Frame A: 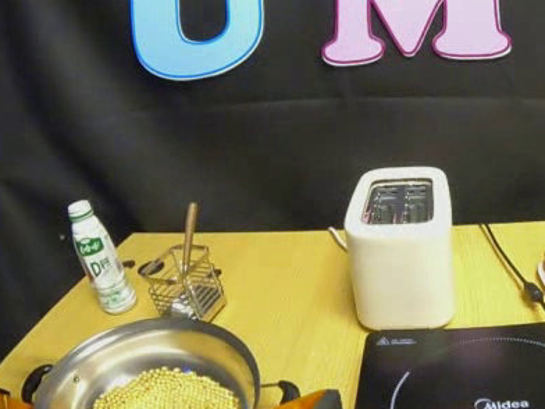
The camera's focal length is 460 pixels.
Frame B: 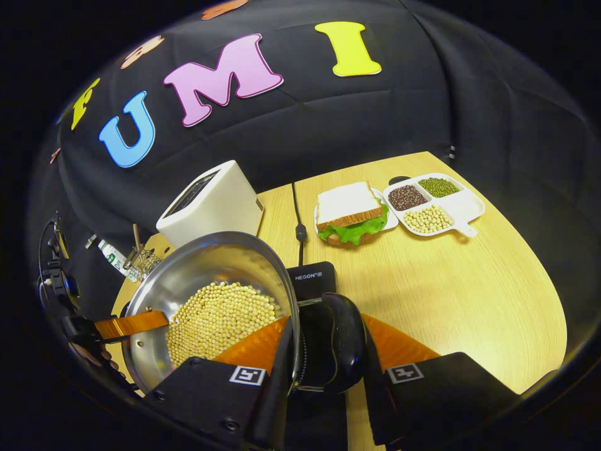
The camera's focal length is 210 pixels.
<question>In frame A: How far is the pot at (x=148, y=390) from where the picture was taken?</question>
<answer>Roughly 51.2 cm.</answer>
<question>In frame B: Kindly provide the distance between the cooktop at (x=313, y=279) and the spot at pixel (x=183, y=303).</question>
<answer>Around 22.6 cm, point to point.</answer>
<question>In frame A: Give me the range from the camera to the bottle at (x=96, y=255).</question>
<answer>Looks like 68.6 cm.</answer>
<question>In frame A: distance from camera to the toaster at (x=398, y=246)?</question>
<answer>The toaster at (x=398, y=246) sits about 47.8 cm away.</answer>
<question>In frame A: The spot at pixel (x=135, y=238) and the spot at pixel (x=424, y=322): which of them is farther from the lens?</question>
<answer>The spot at pixel (x=135, y=238) lies farther out.</answer>
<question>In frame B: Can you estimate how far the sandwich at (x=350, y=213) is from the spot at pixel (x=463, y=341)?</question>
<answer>About 26.0 cm, straight-line.</answer>
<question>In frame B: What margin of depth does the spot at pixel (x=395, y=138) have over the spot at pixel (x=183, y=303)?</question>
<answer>Approximately 34.2 cm.</answer>
